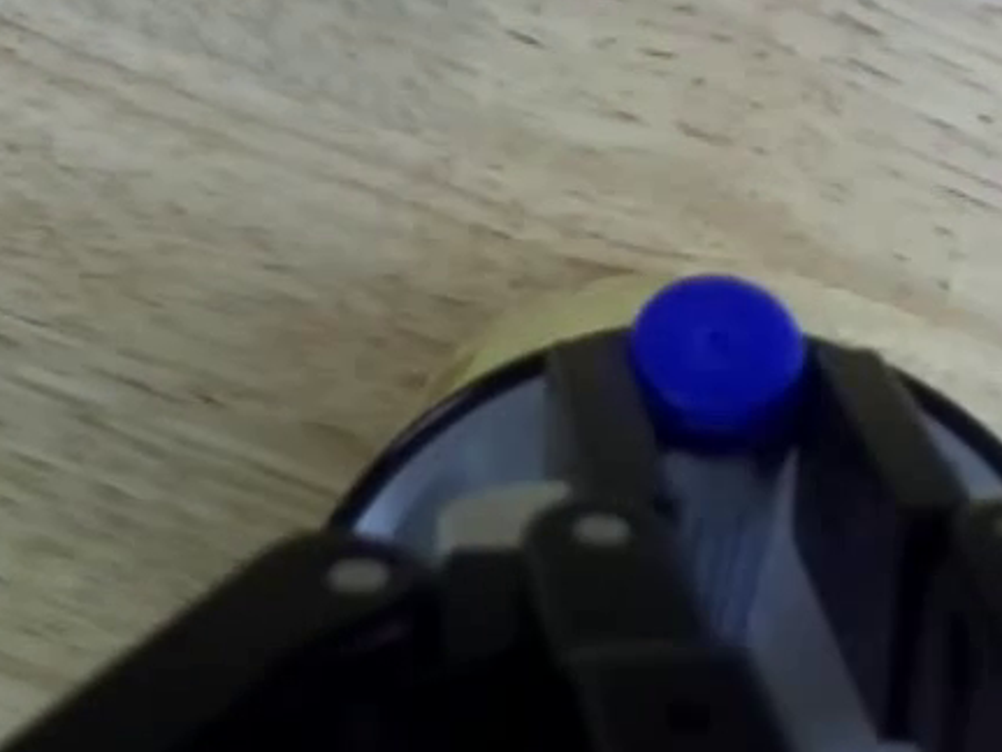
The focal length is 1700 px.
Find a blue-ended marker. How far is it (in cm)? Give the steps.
Location: (717, 342)
Edge pixels: (691, 278), (753, 441)
Size in pixels = sqrt((753 - 691)^2 + (441 - 278)^2) = 174 px
Physical size: about 1.8 cm
Distance from the camera = focal length * physical size / size in pixels = 1700 * 1.8 / 174 = 17.6 cm
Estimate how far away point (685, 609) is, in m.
0.118
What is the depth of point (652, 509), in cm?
13.3
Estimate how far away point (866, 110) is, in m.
0.270
